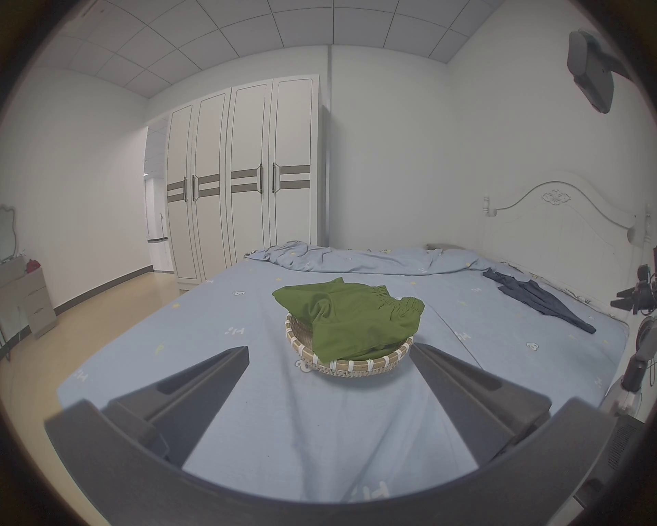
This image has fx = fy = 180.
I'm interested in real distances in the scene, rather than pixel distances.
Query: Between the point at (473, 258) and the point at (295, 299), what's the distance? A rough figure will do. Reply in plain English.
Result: The point at (295, 299) lies at a distance from the point at (473, 258) of about 4 feet.
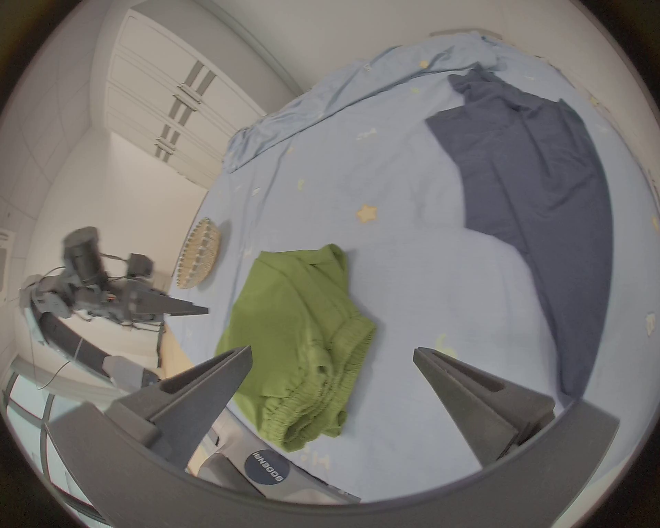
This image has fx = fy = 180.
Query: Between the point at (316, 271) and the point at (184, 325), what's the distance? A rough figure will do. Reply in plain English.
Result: The point at (184, 325) lies at a distance from the point at (316, 271) of about 2 feet.
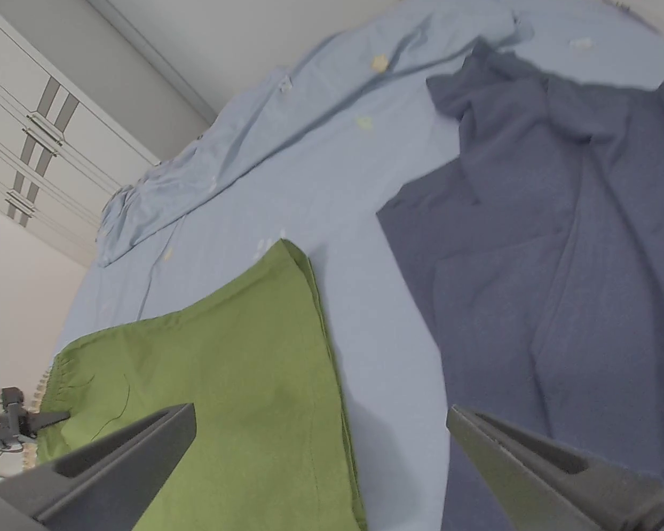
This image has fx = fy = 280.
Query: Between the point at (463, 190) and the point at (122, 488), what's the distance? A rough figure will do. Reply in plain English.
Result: The point at (122, 488) lies at a distance from the point at (463, 190) of about 1 foot.
